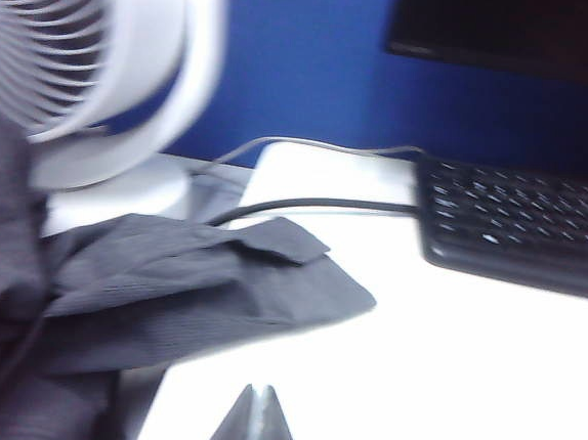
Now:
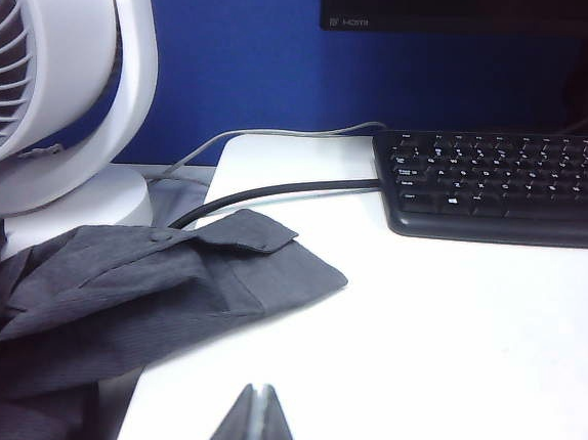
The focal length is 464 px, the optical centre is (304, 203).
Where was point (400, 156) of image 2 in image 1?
[438, 185]
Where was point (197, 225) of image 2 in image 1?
[232, 226]
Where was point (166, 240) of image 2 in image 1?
[211, 239]
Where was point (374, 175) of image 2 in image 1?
[413, 201]
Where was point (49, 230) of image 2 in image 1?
[91, 211]
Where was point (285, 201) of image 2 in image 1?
[321, 213]
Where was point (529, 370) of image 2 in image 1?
[552, 423]
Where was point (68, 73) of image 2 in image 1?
[136, 63]
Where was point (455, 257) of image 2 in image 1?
[486, 296]
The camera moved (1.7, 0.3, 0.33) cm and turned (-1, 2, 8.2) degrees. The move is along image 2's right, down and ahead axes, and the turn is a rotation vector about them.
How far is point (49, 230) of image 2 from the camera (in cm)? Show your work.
In image 1: (91, 211)
Lens distortion: small
With the camera's turn undone = (91, 211) rotated by (1, -2, -8.2) degrees = (74, 235)
Disparity in x = 74 - 49 = 25 px
Pixels from centre = 74 - 304 = -230 px
Depth = (focal length · move right - pixels from centre · move ahead) / disparity = (464 · 1.7 - (-230) · 0.33) / 25 = (788.8 - (-75.9)) / 25 = 864.7 / 25 = 34.6 cm
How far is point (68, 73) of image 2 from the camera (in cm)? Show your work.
In image 1: (136, 63)
Lens distortion: small
With the camera's turn undone = (136, 63) rotated by (1, -2, -8.2) degrees = (97, 79)
Disparity in x = 97 - 68 = 29 px
Pixels from centre = 97 - 304 = -207 px
Depth = (focal length · move right - pixels from centre · move ahead) / disparity = (464 · 1.7 - (-207) · 0.33) / 29 = (788.8 - (-68.31)) / 29 = 857.11 / 29 = 29.6 cm
